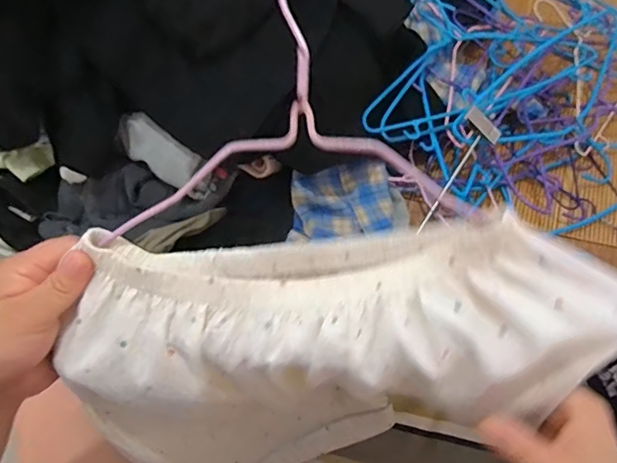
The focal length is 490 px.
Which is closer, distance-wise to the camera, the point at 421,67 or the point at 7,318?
the point at 7,318

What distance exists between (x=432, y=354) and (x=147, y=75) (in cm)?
50.1

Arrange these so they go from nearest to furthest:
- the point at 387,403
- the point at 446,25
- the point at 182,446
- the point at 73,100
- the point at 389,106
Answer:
the point at 182,446 < the point at 387,403 < the point at 73,100 < the point at 389,106 < the point at 446,25

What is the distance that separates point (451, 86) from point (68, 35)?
529 millimetres

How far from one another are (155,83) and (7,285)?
361 millimetres

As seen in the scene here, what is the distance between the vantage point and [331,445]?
0.561 metres

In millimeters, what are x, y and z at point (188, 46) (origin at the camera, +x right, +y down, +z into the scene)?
(-131, -205, 604)

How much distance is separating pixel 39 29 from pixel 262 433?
50.3 centimetres

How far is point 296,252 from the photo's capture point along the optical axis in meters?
0.303

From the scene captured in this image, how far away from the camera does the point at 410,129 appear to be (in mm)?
692

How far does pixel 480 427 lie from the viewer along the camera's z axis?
28.4cm

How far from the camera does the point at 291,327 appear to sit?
287 mm

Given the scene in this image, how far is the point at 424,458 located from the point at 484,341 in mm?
342

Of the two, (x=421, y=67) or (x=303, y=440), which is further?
(x=421, y=67)

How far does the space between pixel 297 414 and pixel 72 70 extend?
18.60 inches

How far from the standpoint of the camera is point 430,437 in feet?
1.753

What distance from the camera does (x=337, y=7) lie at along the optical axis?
0.645 m

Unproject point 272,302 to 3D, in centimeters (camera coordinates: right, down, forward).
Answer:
(-2.1, 4.4, 29.7)

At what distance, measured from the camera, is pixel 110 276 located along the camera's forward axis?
1.068 feet

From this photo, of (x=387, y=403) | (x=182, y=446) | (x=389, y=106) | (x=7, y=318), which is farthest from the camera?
(x=389, y=106)

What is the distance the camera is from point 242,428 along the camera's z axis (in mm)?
524

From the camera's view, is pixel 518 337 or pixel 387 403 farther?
pixel 387 403

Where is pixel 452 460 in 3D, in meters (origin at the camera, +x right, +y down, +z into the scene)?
(0.168, 0.266, 0.526)
